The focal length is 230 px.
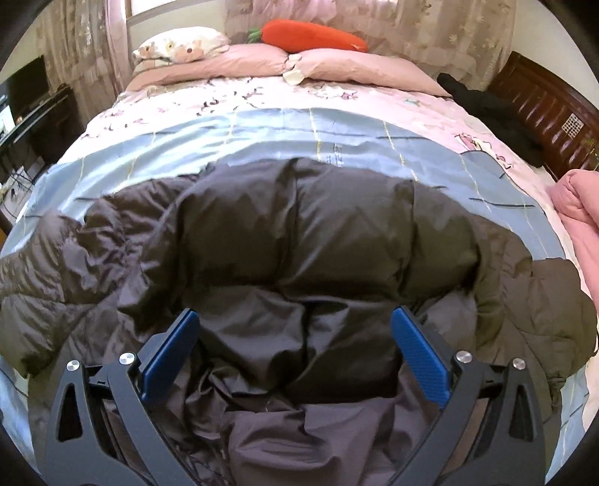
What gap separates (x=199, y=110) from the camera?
0.431 metres

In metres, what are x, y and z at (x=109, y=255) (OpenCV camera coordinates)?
(-0.182, 0.010, 0.171)

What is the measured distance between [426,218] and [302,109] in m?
0.420

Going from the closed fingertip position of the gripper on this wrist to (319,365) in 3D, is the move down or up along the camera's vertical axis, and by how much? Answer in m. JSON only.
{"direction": "down", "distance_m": 0.033}

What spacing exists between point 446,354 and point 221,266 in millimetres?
131

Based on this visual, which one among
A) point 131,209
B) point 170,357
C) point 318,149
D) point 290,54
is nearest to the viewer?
point 170,357

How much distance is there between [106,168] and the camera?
11.46 inches

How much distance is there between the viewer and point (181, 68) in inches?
22.65

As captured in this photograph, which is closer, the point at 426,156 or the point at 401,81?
the point at 426,156

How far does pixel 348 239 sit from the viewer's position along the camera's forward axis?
132mm

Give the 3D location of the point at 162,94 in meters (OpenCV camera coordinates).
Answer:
(-0.449, -0.507, 0.556)

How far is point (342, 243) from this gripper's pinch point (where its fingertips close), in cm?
4.5

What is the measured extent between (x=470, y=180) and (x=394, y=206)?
1.166 ft

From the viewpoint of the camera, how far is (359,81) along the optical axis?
0.626 meters

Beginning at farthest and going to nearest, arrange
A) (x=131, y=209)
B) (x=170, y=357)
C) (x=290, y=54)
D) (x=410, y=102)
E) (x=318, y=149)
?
(x=290, y=54), (x=410, y=102), (x=318, y=149), (x=131, y=209), (x=170, y=357)

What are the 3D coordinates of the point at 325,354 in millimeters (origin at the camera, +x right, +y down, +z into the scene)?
(17, 63, 119)

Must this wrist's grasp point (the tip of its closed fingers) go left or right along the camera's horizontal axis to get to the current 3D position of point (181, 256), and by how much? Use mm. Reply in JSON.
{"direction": "left", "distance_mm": 77}

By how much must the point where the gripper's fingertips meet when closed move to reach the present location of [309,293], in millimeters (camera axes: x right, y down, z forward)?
(7, -6, 10)

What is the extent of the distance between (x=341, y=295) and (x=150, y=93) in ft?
2.990

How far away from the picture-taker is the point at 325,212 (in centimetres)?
13.7

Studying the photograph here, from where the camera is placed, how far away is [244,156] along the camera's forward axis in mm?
318

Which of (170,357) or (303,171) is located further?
(303,171)

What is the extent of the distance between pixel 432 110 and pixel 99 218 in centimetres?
86.9

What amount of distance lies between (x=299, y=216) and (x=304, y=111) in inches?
15.80

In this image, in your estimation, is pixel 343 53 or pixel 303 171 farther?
pixel 343 53

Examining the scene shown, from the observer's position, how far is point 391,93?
608 millimetres

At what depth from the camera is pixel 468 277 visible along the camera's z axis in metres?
0.133
